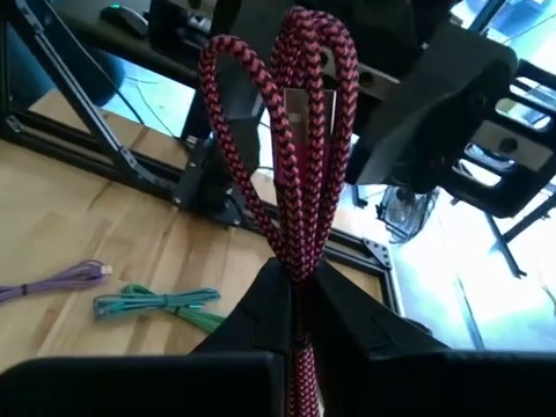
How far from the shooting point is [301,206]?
0.288 feet

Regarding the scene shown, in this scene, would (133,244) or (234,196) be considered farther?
(234,196)

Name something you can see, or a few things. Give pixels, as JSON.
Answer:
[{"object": "magenta braided USB cable", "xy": [297, 139]}]

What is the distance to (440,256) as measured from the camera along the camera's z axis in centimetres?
255.9

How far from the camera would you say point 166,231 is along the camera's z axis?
60.2 centimetres

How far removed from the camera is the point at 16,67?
21.38 inches

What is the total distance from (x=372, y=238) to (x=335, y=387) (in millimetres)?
757

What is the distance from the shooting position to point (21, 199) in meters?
0.526

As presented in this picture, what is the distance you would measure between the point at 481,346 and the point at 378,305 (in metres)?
2.374

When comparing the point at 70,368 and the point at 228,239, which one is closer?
the point at 70,368

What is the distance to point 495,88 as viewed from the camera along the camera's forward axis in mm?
130

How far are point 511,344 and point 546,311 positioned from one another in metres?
0.650

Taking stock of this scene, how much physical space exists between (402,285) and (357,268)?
1.562 meters

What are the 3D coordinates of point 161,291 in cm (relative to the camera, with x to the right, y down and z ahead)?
(-16.5, 11.7, 52.3)

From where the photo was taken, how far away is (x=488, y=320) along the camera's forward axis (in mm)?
2261

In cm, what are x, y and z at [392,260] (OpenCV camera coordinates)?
(23.4, 10.6, 77.7)

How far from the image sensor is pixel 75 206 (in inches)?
22.00

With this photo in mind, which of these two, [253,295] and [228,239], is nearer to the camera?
[253,295]
